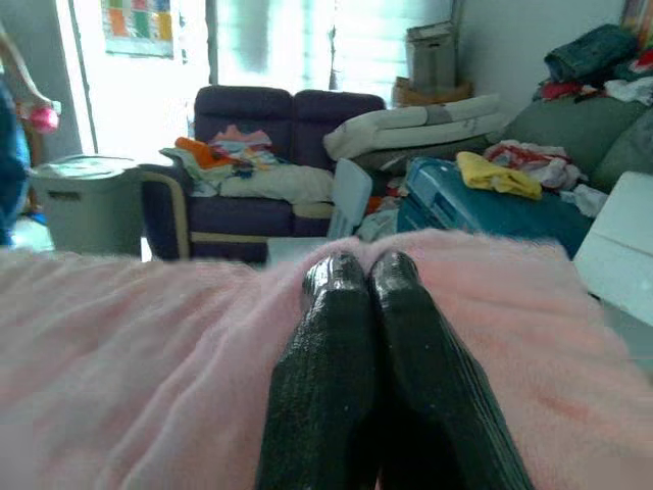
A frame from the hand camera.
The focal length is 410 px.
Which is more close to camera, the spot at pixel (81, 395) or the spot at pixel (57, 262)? The spot at pixel (81, 395)
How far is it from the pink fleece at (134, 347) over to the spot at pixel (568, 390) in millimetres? 148 millimeters
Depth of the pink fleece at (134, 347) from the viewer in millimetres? 162 millimeters
